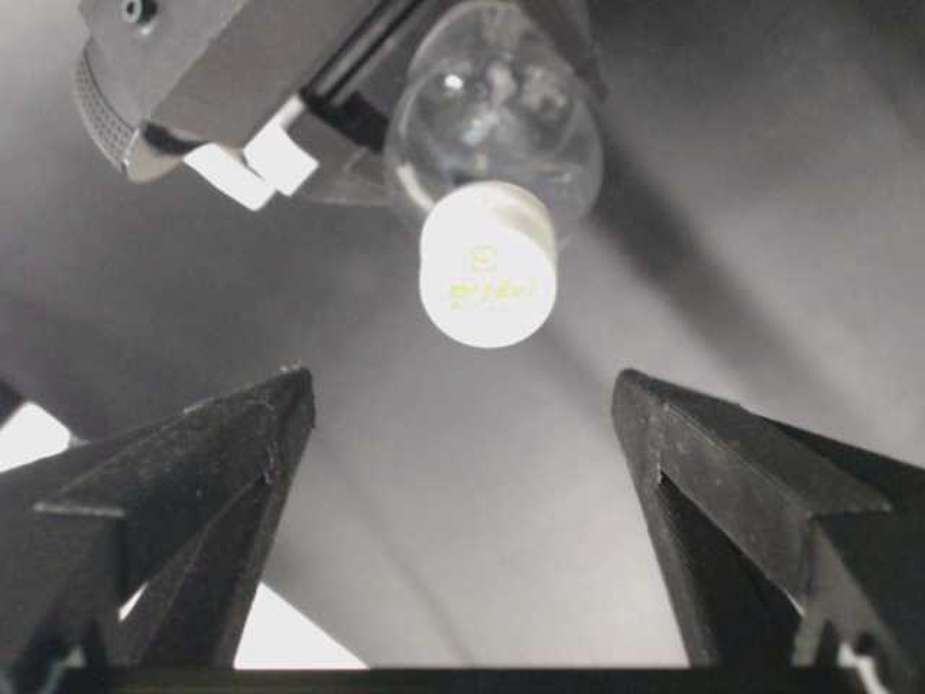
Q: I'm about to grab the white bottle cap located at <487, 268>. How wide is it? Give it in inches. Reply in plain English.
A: 1.2 inches
